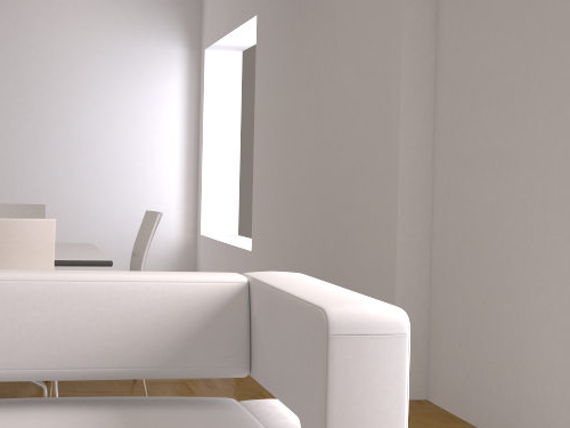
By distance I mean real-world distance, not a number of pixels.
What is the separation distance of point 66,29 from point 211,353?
328 inches

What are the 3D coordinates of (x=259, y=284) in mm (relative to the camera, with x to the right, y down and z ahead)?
(-66, 178, 2552)

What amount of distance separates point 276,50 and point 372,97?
219 centimetres

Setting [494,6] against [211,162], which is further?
[211,162]

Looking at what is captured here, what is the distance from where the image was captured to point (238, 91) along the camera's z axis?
10591 millimetres

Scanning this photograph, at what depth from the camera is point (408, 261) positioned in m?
5.21

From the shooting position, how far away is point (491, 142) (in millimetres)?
4592

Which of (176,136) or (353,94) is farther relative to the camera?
(176,136)

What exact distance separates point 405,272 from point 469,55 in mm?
1141

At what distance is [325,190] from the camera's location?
6.37 metres

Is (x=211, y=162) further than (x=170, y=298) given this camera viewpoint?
Yes

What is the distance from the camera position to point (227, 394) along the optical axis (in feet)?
17.1

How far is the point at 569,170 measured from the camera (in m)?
3.97

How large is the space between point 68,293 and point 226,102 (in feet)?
26.8

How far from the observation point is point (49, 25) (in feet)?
33.7

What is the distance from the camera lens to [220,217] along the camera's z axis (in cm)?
1060

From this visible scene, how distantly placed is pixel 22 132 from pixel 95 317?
8124 millimetres

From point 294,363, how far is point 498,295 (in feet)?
8.12

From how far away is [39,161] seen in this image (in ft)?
33.8

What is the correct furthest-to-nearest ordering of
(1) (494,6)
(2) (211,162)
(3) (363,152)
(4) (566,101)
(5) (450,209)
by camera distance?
1. (2) (211,162)
2. (3) (363,152)
3. (5) (450,209)
4. (1) (494,6)
5. (4) (566,101)

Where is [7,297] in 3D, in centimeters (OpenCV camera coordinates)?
(-69, 21, 247)

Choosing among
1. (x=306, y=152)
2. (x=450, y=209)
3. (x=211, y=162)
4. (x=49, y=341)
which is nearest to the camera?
(x=49, y=341)

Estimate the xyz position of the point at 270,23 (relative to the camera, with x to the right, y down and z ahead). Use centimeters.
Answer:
(-11, -147, 779)
